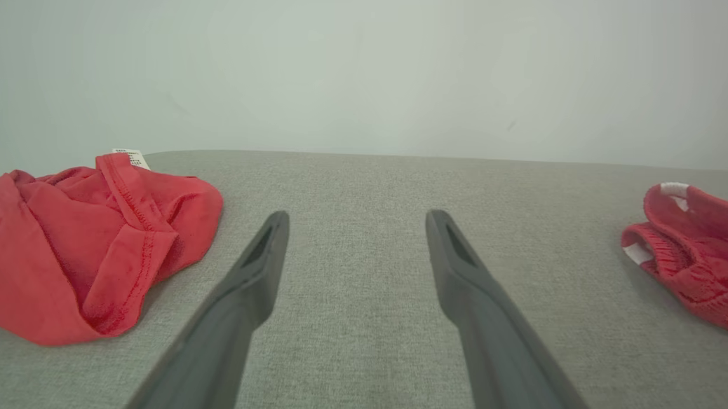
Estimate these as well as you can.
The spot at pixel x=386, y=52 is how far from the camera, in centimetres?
54.7 centimetres

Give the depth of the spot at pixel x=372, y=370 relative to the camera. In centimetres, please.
18.9 centimetres

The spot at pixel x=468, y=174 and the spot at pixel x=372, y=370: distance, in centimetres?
26.5 centimetres

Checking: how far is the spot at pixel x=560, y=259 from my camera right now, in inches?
10.4 inches

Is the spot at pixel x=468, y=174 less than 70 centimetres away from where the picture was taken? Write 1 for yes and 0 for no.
1

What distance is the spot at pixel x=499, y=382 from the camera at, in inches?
2.5 inches

